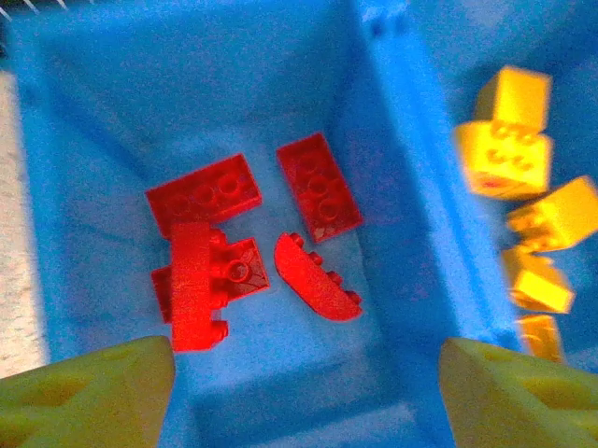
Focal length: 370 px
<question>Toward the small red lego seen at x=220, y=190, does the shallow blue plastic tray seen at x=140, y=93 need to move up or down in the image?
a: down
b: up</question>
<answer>a</answer>
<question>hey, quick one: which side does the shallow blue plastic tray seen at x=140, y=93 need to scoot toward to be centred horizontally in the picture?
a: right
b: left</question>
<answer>a</answer>
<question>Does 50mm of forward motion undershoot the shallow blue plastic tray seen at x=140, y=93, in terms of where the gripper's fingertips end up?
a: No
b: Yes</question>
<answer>b</answer>
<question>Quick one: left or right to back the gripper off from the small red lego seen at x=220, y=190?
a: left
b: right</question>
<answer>b</answer>
